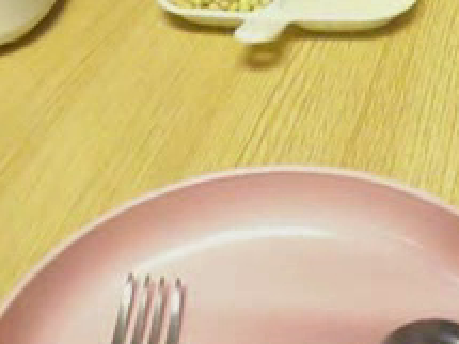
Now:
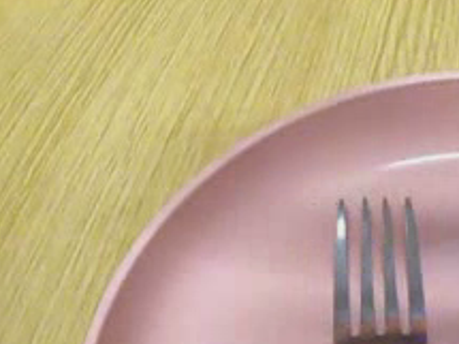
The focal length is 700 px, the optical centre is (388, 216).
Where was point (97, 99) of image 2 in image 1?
[25, 169]
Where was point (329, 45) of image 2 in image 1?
[210, 134]
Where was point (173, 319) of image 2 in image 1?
[42, 342]
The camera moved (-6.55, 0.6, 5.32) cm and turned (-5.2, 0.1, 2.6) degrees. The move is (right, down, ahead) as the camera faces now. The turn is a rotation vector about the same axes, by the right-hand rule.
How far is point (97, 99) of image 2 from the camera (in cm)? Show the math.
In image 1: (25, 169)
Lens distortion: too large to triangulate
Depth: about 24.8 cm
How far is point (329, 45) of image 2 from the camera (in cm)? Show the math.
In image 1: (210, 134)
Lens distortion: too large to triangulate
Depth: about 26.2 cm
